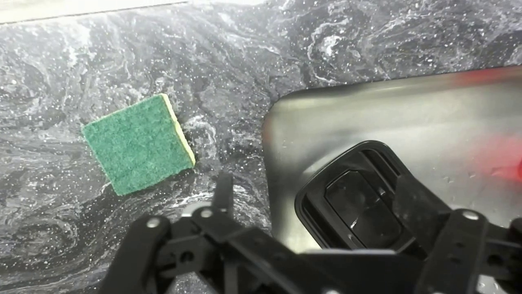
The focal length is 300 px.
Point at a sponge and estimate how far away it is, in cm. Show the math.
Position in the image: (138, 145)
Edge pixels: (100, 163), (180, 127)
Apparent size = sqrt((180 - 100)**2 + (163 - 127)**2) = 88 px
Physical size ~ 7.8 cm
Distance = focal length * physical size / apparent size = 300 * 7.8 / 88 = 26.6 cm
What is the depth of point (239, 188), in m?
0.290
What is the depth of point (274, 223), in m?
0.433
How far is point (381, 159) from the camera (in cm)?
39.3
